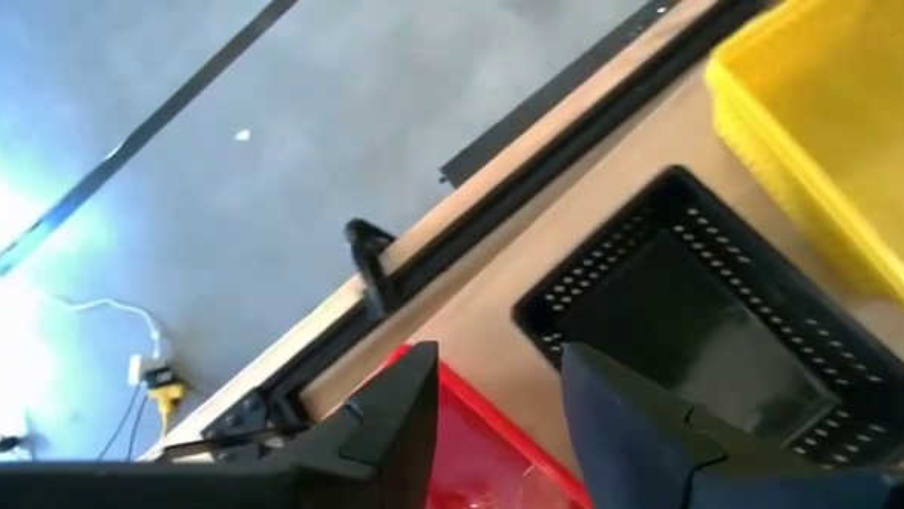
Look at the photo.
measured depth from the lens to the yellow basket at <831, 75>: 0.286 m
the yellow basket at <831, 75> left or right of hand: right
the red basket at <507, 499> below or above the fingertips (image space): below
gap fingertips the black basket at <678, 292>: 0.230 m
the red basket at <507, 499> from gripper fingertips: 0.233 m
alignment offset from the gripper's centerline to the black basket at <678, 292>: right 0.120 m, down 0.055 m
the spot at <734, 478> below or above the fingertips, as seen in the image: below
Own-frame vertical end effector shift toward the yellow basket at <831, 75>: up
